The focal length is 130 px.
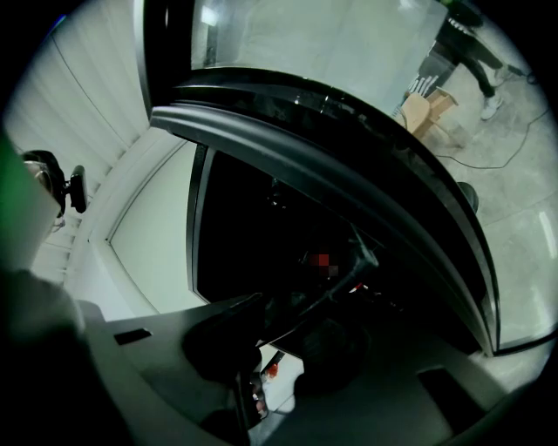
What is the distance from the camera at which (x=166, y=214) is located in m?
0.982

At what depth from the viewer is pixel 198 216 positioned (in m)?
0.158

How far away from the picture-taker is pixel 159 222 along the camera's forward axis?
95.7cm

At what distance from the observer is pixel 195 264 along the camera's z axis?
0.208 meters

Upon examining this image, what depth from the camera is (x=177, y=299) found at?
2.682 feet

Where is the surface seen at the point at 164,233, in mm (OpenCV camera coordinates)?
(-1008, 73, 936)

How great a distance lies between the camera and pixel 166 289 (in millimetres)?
823

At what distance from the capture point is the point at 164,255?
2.920 ft

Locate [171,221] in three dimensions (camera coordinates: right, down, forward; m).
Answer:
(-0.954, -0.035, 0.972)

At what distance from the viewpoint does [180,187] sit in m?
1.066

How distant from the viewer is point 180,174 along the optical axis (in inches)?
43.57
